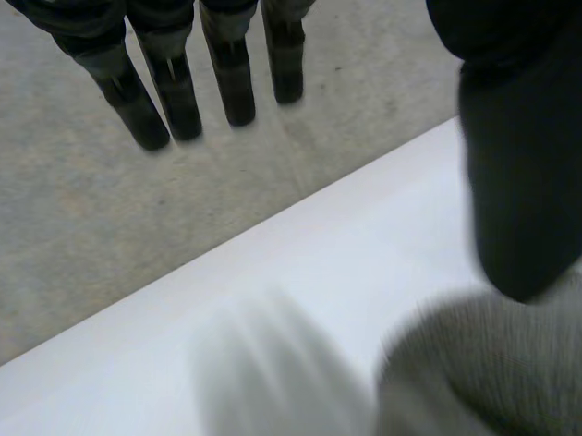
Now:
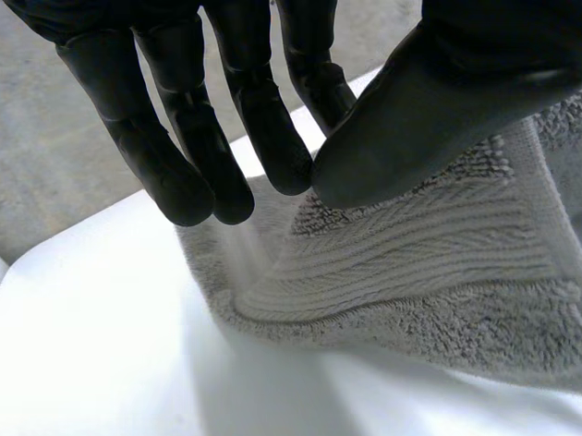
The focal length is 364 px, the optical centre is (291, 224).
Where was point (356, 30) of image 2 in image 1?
[342, 128]
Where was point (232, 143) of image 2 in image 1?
[215, 248]
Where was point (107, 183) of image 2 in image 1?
[75, 298]
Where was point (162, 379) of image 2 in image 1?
out of view
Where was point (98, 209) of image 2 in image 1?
[63, 328]
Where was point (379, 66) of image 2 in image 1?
[370, 161]
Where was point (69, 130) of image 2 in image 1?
[36, 244]
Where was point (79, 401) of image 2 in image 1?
out of view
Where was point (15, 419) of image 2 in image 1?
out of view
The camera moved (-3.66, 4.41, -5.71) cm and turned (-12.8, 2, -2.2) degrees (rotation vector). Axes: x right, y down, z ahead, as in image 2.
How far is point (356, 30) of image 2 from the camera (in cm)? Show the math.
Match in image 1: (342, 128)
Lens distortion: small
With the camera's turn undone = (342, 128) rotated by (12.8, -2, 2.2) degrees = (339, 37)
Parallax in x = 339 - 356 = -17 px
Pixels from centre = 339 - 291 = 48 px
Depth = (focal length × move right - pixels from centre × move ahead) / parallax = (364 × (-3.66) - 48 × (-5.71)) / (-17) = (-1332.24 - (-274.08)) / (-17) = -1058.16 / (-17) = 62.2 cm
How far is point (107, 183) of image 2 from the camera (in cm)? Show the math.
Match in image 1: (75, 298)
Lens distortion: small
With the camera's turn undone = (75, 298) rotated by (12.8, -2, 2.2) degrees = (60, 208)
Parallax in x = 60 - 107 = -47 px
Pixels from centre = 60 - 291 = -231 px
Depth = (focal length × move right - pixels from centre × move ahead) / parallax = (364 × (-3.66) - (-231) × (-5.71)) / (-47) = (-1332.24 - 1319.01) / (-47) = -2651.25 / (-47) = 56.4 cm
